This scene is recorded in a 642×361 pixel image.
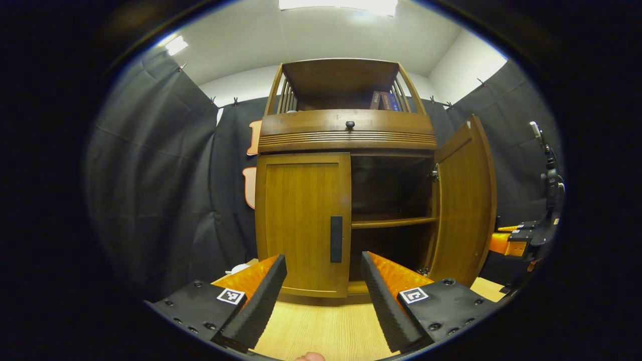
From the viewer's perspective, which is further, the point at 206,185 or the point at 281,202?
the point at 206,185

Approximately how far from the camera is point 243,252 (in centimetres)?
102.6

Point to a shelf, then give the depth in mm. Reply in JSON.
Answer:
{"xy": [391, 222], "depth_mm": 409}

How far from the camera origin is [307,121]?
45.7 cm

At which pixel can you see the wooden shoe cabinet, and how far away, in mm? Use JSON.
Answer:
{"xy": [346, 136], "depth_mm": 434}

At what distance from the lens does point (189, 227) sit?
0.73 meters

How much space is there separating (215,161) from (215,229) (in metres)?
0.56

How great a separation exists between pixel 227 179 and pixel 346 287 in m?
1.07

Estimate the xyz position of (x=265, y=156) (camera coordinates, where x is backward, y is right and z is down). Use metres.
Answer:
(-0.453, -0.163, -0.092)

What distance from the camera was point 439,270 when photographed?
0.972 ft

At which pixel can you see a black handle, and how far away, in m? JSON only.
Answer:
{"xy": [336, 238], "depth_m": 0.381}

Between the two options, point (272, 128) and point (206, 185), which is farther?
point (206, 185)

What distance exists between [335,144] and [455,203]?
0.37 metres

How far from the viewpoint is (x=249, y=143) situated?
1.02 metres

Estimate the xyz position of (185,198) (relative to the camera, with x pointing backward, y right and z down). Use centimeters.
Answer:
(-73.7, -84.2, 10.7)

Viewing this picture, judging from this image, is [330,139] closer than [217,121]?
Yes

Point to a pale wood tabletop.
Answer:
(311, 331)

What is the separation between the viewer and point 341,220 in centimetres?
38.5

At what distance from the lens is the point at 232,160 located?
41.20 inches

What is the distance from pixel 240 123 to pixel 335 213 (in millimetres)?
1107

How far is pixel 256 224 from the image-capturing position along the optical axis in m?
0.43
